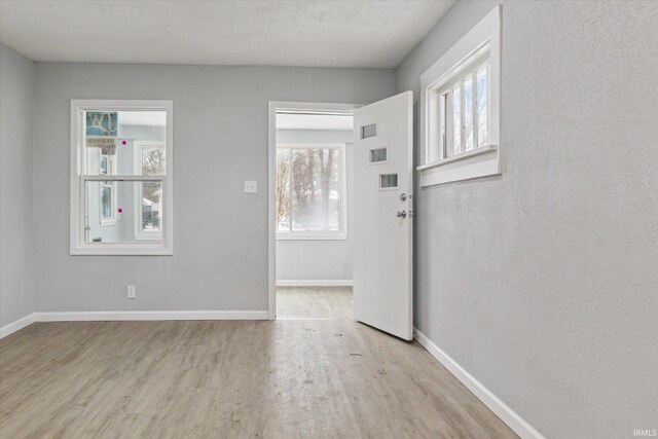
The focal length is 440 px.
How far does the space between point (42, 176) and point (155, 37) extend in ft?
5.81

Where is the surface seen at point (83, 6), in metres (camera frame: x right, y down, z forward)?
(-1.66, -1.44, 2.97)

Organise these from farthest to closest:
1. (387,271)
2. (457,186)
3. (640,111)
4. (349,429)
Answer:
(387,271)
(457,186)
(349,429)
(640,111)

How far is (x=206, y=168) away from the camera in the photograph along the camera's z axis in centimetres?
422

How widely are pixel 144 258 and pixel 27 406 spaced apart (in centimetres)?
195

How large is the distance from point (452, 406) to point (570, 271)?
1068 mm

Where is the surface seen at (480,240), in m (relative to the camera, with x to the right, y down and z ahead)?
(0.86, 0.12, 2.48)

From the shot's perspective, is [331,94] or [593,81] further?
[331,94]

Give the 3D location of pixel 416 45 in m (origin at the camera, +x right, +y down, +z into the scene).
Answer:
(0.74, -1.47, 3.70)

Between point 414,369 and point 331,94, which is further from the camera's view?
point 331,94

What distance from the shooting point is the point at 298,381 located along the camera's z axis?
2691 millimetres

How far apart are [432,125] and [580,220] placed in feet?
6.18

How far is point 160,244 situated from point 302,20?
2.45 m

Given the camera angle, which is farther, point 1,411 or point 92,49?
point 92,49

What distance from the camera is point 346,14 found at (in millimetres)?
3107

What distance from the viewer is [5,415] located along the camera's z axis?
2238 millimetres

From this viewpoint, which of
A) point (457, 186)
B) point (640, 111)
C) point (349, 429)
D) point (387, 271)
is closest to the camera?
point (640, 111)

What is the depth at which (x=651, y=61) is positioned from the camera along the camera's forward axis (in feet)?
4.40

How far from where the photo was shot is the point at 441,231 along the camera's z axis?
3.09m

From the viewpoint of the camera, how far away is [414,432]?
6.81 ft

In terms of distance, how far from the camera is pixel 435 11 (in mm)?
3047

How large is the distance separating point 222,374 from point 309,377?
559 millimetres

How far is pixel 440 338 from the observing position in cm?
308
